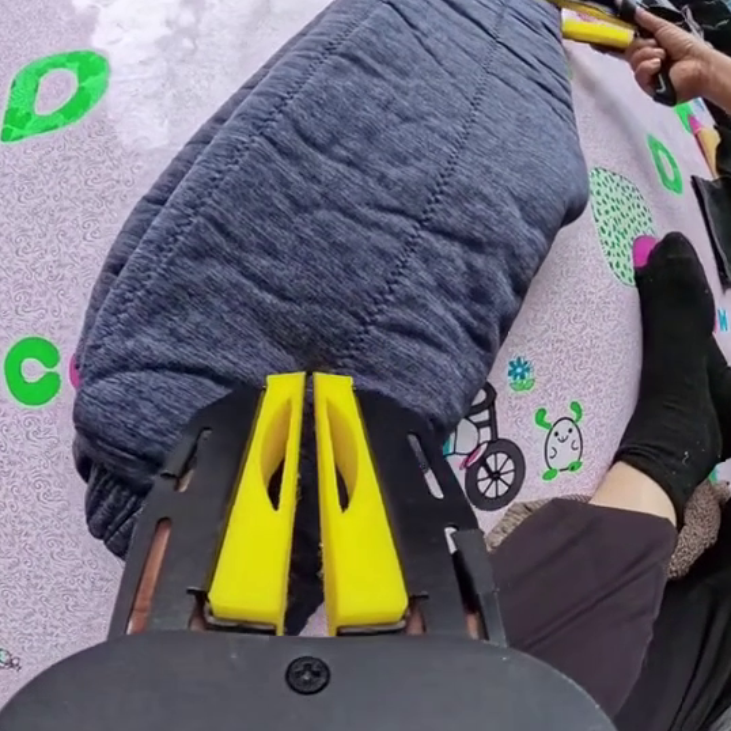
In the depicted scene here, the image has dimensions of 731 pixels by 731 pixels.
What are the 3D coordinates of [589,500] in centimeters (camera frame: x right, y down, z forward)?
(23.9, 13.5, 35.2)

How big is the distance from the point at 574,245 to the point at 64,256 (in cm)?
46.5

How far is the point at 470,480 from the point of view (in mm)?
310

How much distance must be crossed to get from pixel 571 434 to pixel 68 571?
18.14 inches

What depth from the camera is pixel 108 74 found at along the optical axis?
0.731 feet

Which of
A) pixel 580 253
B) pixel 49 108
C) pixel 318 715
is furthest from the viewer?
pixel 580 253

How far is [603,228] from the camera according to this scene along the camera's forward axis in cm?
39.2

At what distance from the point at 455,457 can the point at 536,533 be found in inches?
3.76

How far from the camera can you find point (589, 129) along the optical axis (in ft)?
1.348

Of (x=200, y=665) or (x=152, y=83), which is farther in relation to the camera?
(x=152, y=83)

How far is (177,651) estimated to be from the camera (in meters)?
0.042

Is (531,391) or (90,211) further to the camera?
(531,391)

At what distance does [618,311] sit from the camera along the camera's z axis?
1.278ft

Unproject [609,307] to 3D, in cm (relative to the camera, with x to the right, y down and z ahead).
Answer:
(27.5, -6.6, 38.3)

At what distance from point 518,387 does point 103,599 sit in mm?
385

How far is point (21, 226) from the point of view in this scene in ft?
0.655

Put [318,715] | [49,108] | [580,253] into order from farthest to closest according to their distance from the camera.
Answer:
[580,253] → [49,108] → [318,715]

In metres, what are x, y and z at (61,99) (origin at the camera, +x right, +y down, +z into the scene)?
(-0.245, -0.236, 0.209)

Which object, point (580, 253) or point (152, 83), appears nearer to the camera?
point (152, 83)

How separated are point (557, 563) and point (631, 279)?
0.345 meters

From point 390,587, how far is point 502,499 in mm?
295

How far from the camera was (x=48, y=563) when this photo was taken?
19.3cm

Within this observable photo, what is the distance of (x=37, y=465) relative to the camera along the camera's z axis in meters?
0.198
